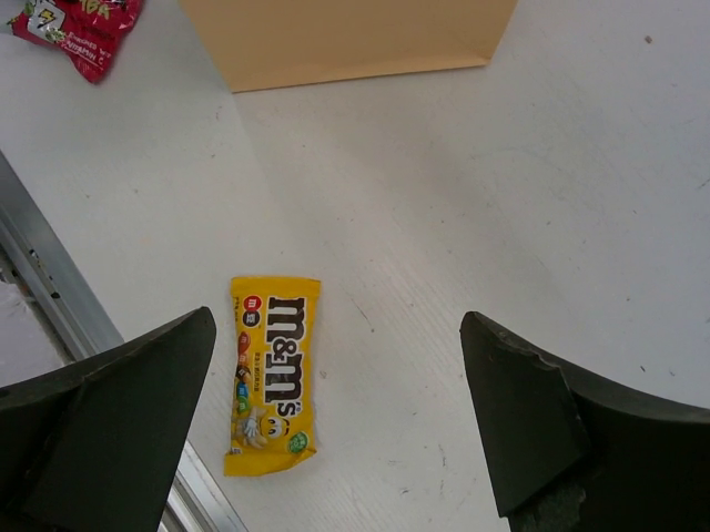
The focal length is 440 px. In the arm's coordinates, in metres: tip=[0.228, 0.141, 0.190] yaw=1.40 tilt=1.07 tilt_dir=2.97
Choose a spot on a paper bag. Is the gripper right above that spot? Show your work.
Paper bag: at (264, 43)
Spot straight below the gripper: (344, 337)
Gap right in the picture ≈ -0.057 m
Gap up in the picture ≈ 0.193 m
Picture right, in the arm's axes = (cos(yaw), sin(yaw)) = (cos(1.40), sin(1.40)) = (0.170, 0.985)
Picture up, in the arm's axes = (-sin(yaw), cos(yaw)) = (-0.985, 0.170)
Move = gap right × picture right + gap up × picture up = -0.057 × (0.170, 0.985) + 0.193 × (-0.985, 0.170) = (-0.200, -0.023) m
Goal = tip + move = (0.228, 0.141) + (-0.200, -0.023) = (0.028, 0.118) m
Distance to move = √((-0.200)² + (-0.023)²) = 0.201 m
Lined up (within 0.02 m)? 0.201 ≥ 0.02, so no
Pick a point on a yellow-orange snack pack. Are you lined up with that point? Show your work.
Yellow-orange snack pack: at (274, 307)
Spot straight below the gripper: (344, 337)
Gap right in the picture ≈ -0.049 m
Gap up in the picture ≈ 0.020 m
Picture right, in the arm's axes = (cos(yaw), sin(yaw)) = (cos(1.40), sin(1.40)) = (0.170, 0.985)
Picture up, in the arm's axes = (-sin(yaw), cos(yaw)) = (-0.985, 0.170)
Move = gap right × picture right + gap up × picture up = -0.049 × (0.170, 0.985) + 0.020 × (-0.985, 0.170) = (-0.028, -0.045) m
Goal = tip + move = (0.228, 0.141) + (-0.028, -0.045) = (0.200, 0.096) m
Distance to move = √((-0.028)² + (-0.045)²) = 0.053 m
Lined up (within 0.02 m)? 0.053 ≥ 0.02, so no
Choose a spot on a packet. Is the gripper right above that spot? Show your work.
Packet: at (87, 28)
Spot straight below the gripper: (344, 337)
Gap right in the picture ≈ -0.205 m
Gap up in the picture ≈ 0.237 m
Picture right, in the arm's axes = (cos(yaw), sin(yaw)) = (cos(1.40), sin(1.40)) = (0.170, 0.985)
Picture up, in the arm's axes = (-sin(yaw), cos(yaw)) = (-0.985, 0.170)
Move = gap right × picture right + gap up × picture up = -0.205 × (0.170, 0.985) + 0.237 × (-0.985, 0.170) = (-0.268, -0.162) m
Goal = tip + move = (0.228, 0.141) + (-0.268, -0.162) = (-0.040, -0.021) m
Distance to move = √((-0.268)² + (-0.162)²) = 0.313 m
Lined up (within 0.02 m)? 0.313 ≥ 0.02, so no
